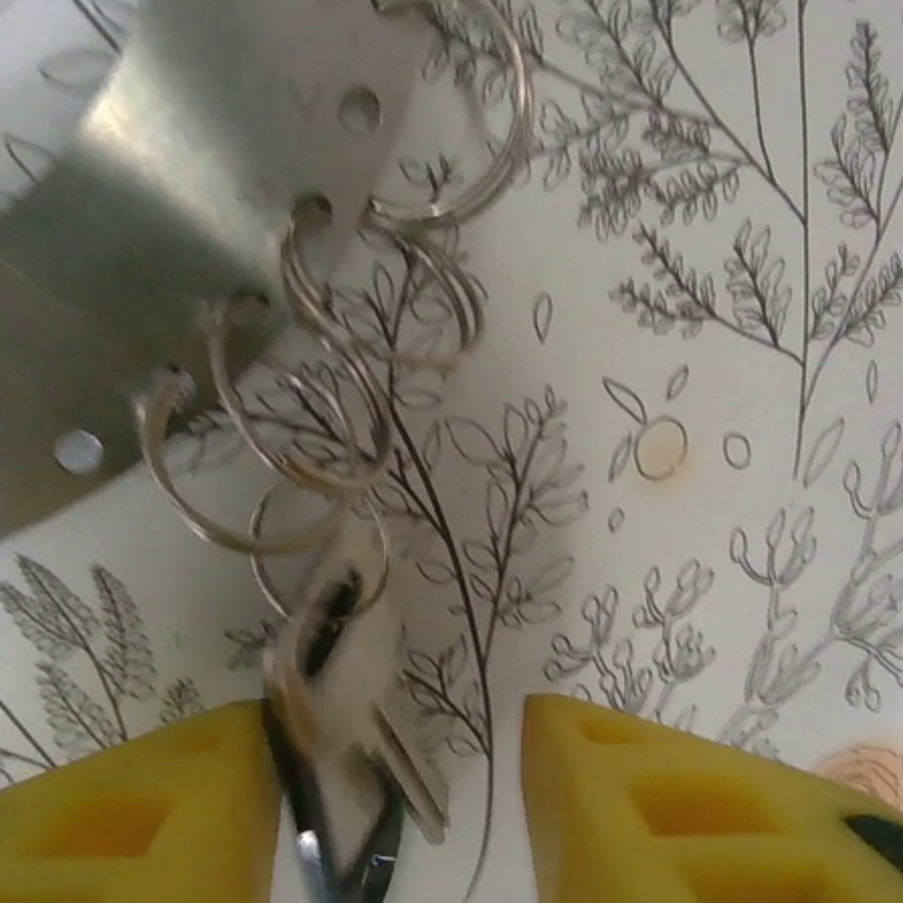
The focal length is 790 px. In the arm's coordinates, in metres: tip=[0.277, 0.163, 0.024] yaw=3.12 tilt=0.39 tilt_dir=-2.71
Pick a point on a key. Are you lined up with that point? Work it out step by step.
Key: pixel (346, 647)
Where the gripper would land: (385, 708)
Error right in the image ~ -0.005 m
Error up in the image ~ 0.010 m
Image right, in the arm's axes = (cos(yaw), sin(yaw)) = (cos(3.12), sin(3.12)) = (-1.000, 0.022)
Image up, in the arm's axes = (-sin(yaw), cos(yaw)) = (-0.022, -1.000)
Move = error right * image right + error up * image up = -0.005 * (-1.000, 0.022) + 0.010 * (-0.022, -1.000) = (0.005, -0.010) m
Goal = tip + move = (0.277, 0.163) + (0.005, -0.010) = (0.282, 0.153) m
Length of the move = sqrt(0.005**2 + (-0.010)**2) = 0.011 m
Lined up (within 0.02 m)? 0.011 < 0.02, so yes
